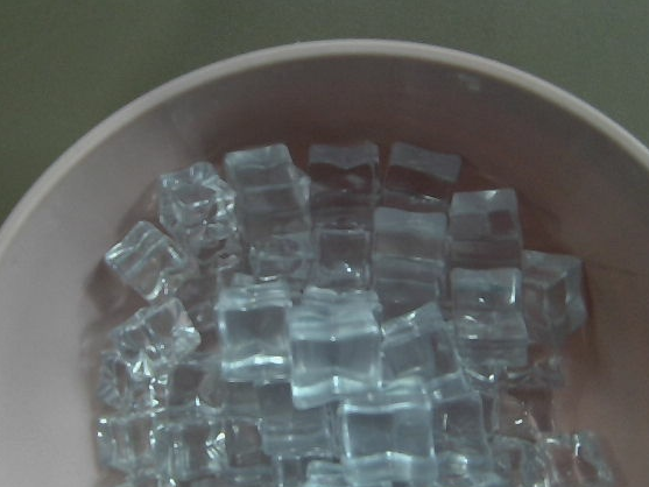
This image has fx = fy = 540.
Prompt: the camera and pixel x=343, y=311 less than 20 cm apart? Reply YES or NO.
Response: YES.

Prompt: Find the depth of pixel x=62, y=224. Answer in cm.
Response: 13.7 cm.

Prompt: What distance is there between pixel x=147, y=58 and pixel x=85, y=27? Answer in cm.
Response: 2.8 cm.

